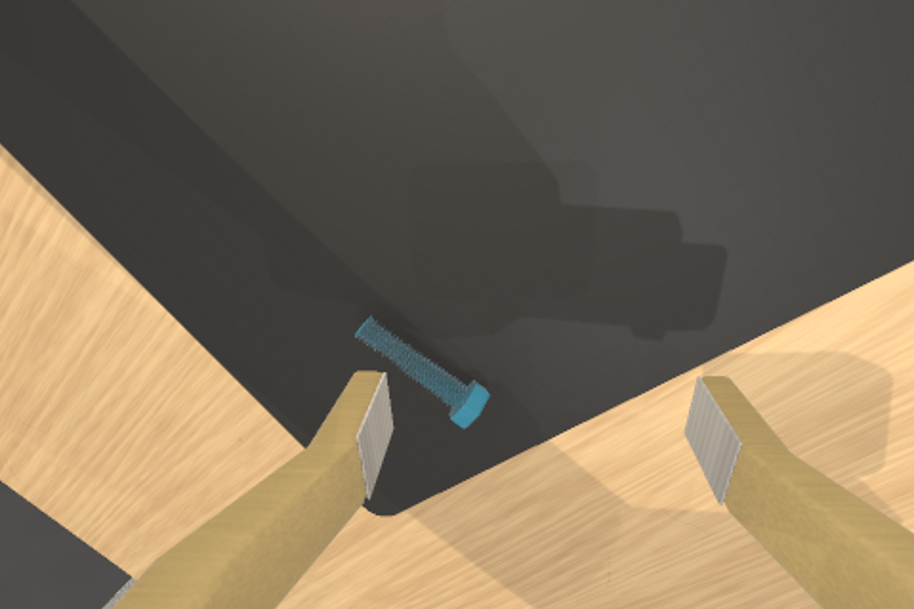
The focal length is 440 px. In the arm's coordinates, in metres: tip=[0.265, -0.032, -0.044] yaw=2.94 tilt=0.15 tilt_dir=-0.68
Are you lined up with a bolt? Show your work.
Bolt: pixel (428, 373)
Spot straight below the gripper: (547, 327)
Error right in the image: about -0.049 m
Error up in the image: about -0.019 m
Image right, in the arm's axes = (cos(yaw), sin(yaw)) = (cos(2.94), sin(2.94)) = (-0.980, 0.200)
Image up, in the arm's axes = (-sin(yaw), cos(yaw)) = (-0.200, -0.980)
Move = error right * image right + error up * image up = -0.049 * (-0.980, 0.200) + (-0.019) * (-0.200, -0.980) = (0.052, 0.009) m
Goal = tip + move = (0.265, -0.032) + (0.052, 0.009) = (0.317, -0.023) m
Length of the move = sqrt(0.052^2 + 0.009^2) = 0.053 m
Lined up (within 0.02 m)? 0.053 >= 0.02, so no
